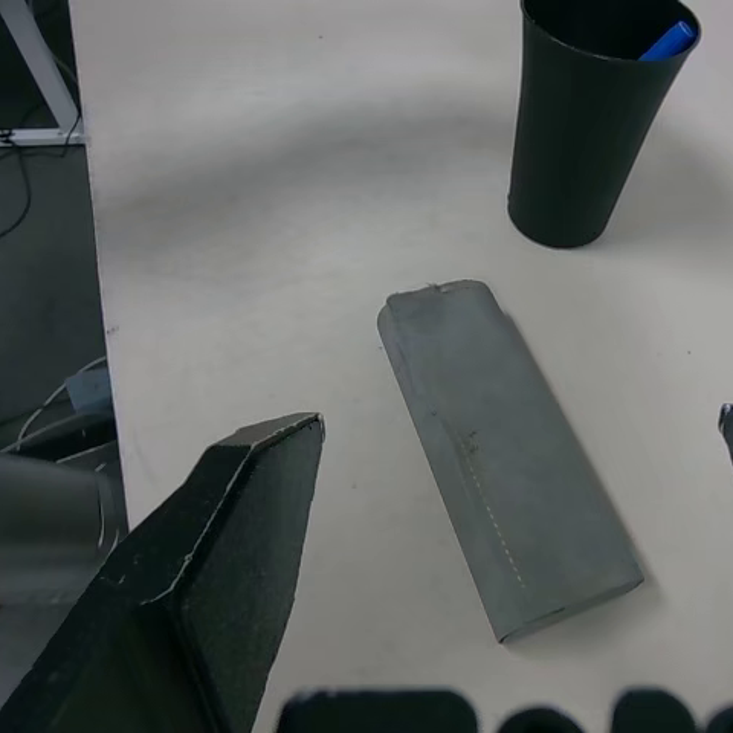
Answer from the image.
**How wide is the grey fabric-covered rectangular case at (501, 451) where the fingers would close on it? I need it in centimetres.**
approx. 5.8 cm

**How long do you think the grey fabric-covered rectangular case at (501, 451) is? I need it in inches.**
approx. 5.9 in

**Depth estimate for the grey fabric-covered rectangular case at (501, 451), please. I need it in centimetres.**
approx. 23.8 cm

